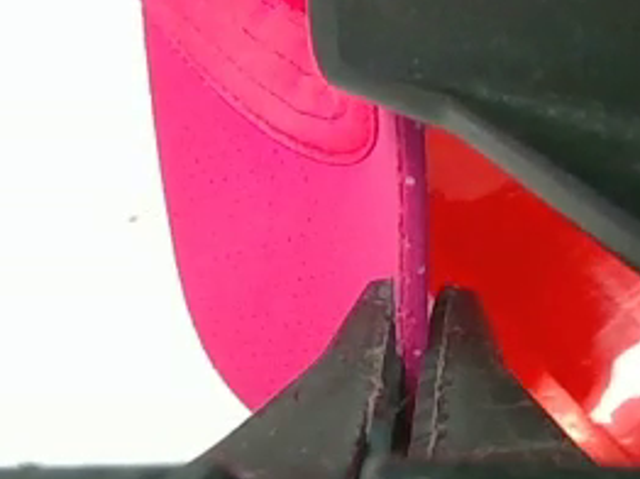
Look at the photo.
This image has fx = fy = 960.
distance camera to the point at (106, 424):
444 millimeters
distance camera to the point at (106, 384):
450 millimeters
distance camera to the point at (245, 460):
84 millimeters
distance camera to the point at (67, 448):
444 millimeters
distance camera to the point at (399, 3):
88 millimeters
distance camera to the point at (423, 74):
88 millimeters
